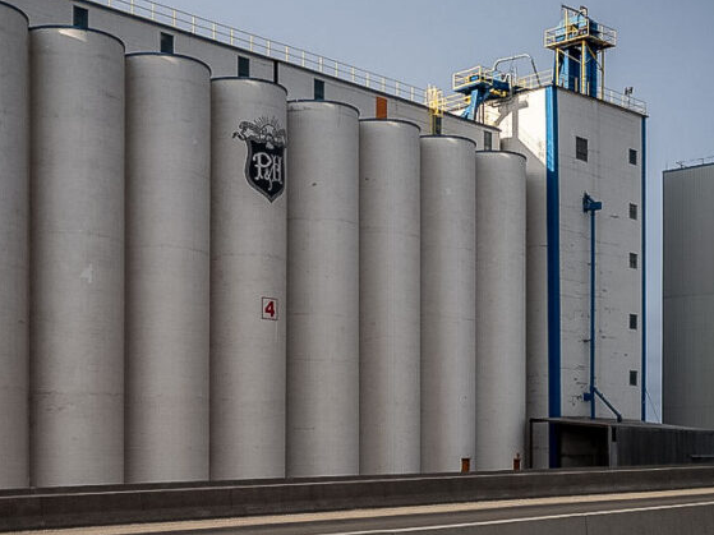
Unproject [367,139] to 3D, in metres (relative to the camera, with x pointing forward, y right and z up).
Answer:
(42.62, 0.38, 4.89)

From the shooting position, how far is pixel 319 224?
129ft

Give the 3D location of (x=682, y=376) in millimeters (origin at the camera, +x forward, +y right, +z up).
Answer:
(61899, 17605, -5863)

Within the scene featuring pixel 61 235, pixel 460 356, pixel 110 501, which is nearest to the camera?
pixel 110 501

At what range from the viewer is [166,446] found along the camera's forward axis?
33.3 metres

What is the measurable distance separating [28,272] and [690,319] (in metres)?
40.8

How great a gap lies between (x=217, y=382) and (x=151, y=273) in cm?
471

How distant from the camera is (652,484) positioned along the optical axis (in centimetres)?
3100

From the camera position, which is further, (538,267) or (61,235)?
(538,267)

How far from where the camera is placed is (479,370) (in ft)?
153

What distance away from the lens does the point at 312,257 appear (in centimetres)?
3927

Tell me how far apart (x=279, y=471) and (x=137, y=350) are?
678cm

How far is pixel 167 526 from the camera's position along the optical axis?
734 inches

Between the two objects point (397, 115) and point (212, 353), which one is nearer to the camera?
point (212, 353)

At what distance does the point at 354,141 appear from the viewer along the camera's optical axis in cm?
4106

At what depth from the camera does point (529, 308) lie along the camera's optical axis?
51264mm

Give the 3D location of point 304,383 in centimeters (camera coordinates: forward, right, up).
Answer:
(3885, -183, -404)

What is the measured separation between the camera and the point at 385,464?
40.8 metres

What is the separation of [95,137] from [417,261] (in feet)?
48.7

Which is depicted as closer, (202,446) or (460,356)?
(202,446)

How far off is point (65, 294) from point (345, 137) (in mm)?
13287

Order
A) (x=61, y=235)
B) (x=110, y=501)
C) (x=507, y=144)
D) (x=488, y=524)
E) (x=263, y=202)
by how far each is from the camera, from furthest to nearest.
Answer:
(x=507, y=144) → (x=263, y=202) → (x=61, y=235) → (x=110, y=501) → (x=488, y=524)

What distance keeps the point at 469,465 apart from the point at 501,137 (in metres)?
17.5
